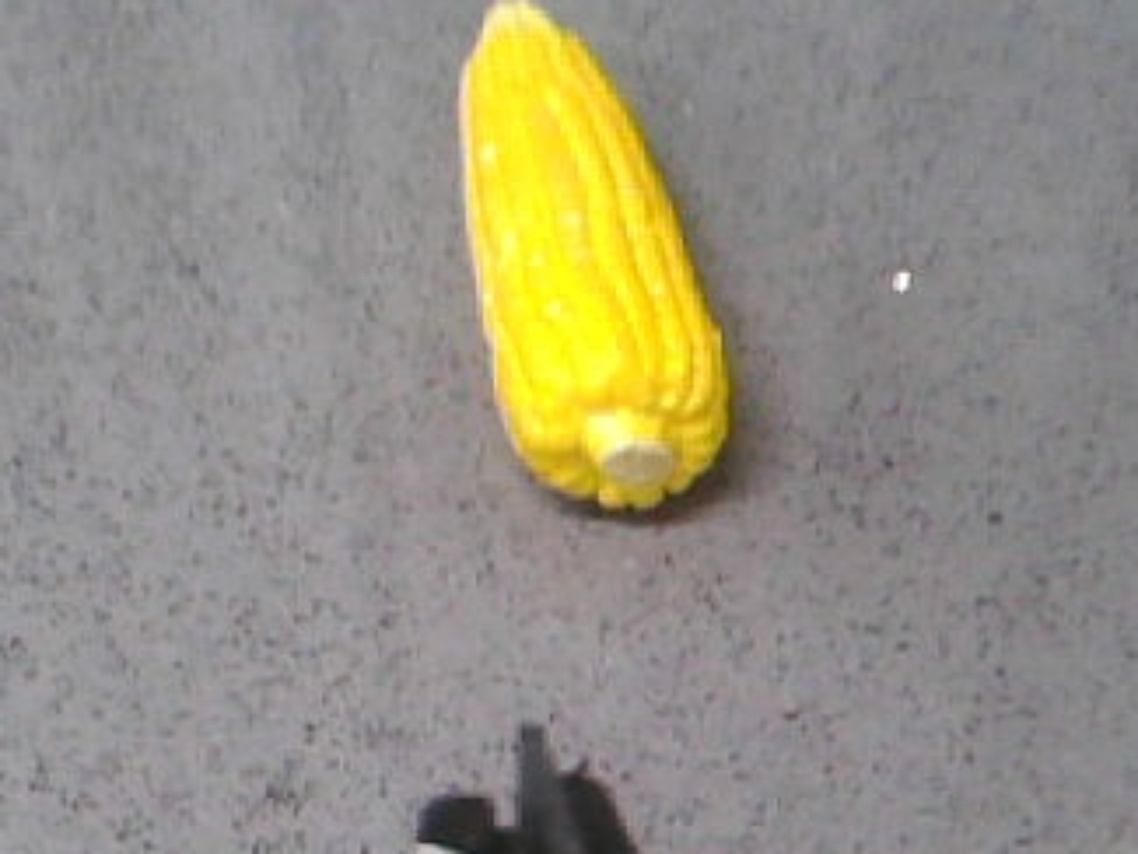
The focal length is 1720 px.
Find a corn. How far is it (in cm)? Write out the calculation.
Position in the image: (611, 369)
Edge pixels: (478, 269), (682, 235)
Span in pixels = √((682 − 478)² + (269 − 235)²) = 207 px
True span ≈ 4.7 cm
Depth = focal length × true span ÷ span in pixels = 1720 × 4.7 ÷ 207 = 39.1 cm
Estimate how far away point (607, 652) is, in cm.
36.2
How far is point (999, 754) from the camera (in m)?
0.34
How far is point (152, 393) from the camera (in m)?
0.42
